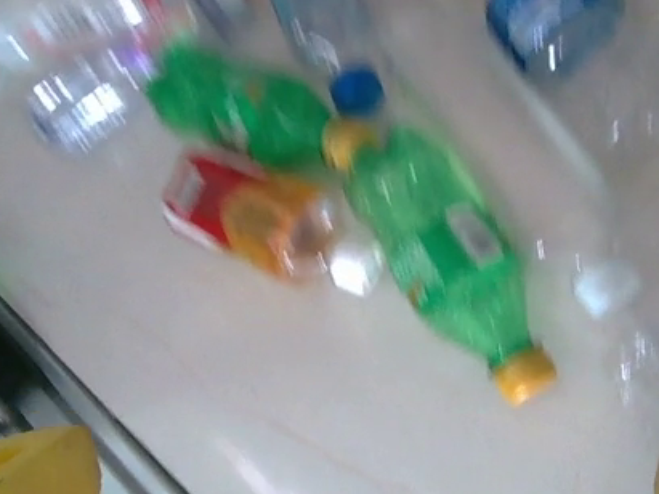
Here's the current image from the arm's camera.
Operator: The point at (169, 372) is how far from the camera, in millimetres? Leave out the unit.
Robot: 421
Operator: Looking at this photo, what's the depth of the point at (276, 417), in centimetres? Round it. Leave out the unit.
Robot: 39
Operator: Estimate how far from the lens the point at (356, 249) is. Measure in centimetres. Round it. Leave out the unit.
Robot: 35
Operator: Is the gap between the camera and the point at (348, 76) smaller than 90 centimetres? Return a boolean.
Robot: true
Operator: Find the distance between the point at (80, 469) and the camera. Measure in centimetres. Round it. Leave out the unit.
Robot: 9
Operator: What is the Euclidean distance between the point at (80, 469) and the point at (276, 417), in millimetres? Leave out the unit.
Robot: 300
